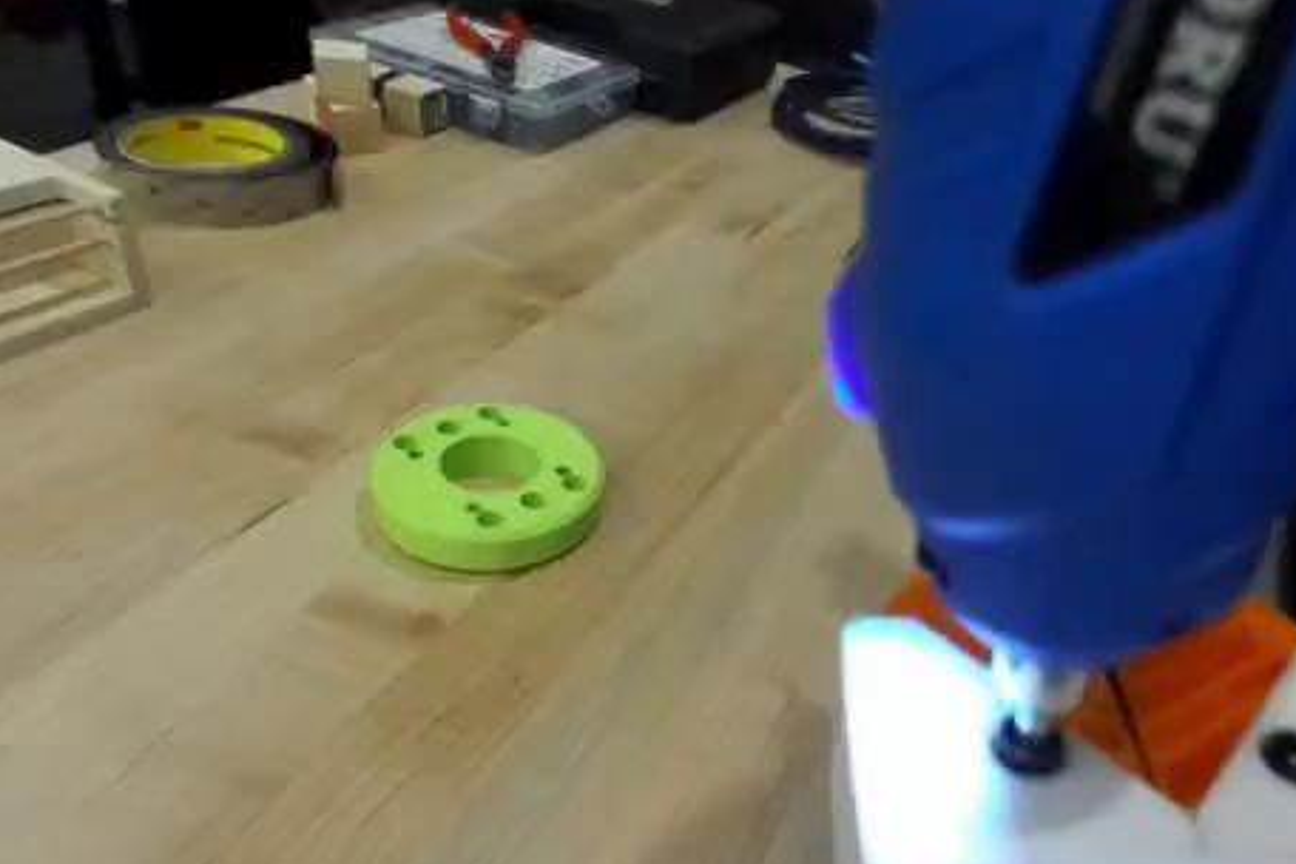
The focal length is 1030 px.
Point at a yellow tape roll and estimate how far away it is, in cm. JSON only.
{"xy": [200, 154], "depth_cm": 58.3}
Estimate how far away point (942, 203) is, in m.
0.09
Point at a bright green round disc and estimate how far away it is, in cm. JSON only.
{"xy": [481, 490], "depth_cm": 41.9}
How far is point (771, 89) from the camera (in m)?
0.91
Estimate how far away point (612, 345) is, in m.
0.53
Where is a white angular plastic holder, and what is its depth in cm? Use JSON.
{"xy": [1041, 825], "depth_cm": 11.9}
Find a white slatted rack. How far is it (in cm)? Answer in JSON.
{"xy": [1, 243], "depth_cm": 44.2}
